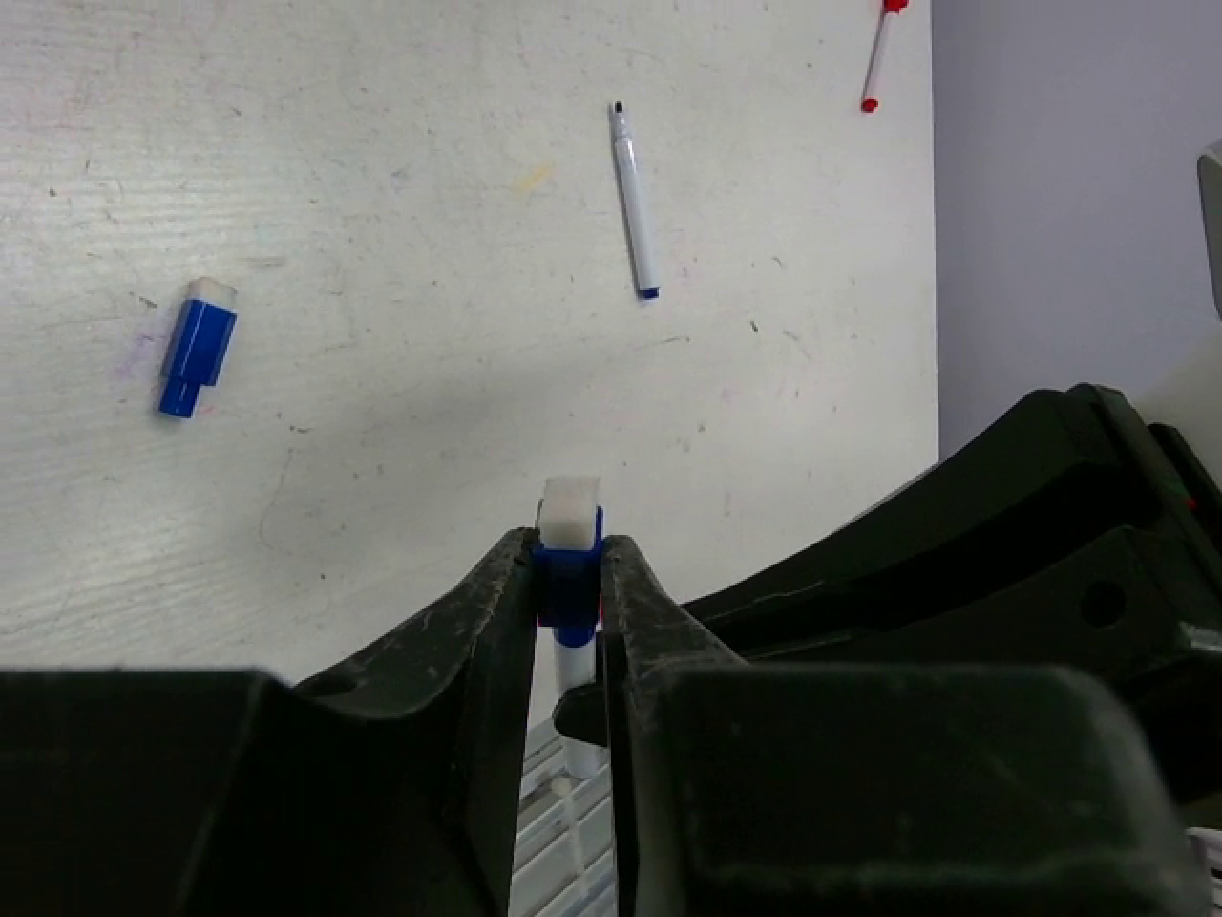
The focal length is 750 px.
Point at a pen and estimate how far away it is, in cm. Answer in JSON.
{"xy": [625, 157], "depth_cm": 33.5}
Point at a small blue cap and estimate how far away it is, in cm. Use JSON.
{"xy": [205, 325], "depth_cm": 21.1}
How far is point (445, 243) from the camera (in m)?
0.280
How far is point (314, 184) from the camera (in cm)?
24.2
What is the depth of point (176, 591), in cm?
22.4
